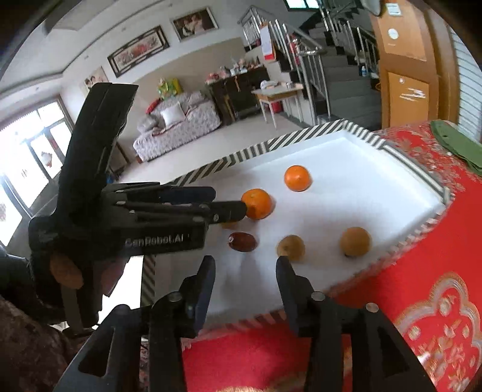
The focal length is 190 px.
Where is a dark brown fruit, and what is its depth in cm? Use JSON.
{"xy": [240, 241], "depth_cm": 17.1}
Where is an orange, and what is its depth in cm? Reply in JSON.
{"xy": [258, 202], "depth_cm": 19.2}
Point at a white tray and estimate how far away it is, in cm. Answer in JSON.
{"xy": [370, 189], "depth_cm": 18.1}
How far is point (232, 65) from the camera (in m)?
2.822
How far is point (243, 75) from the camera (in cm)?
244.8
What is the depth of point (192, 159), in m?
2.390
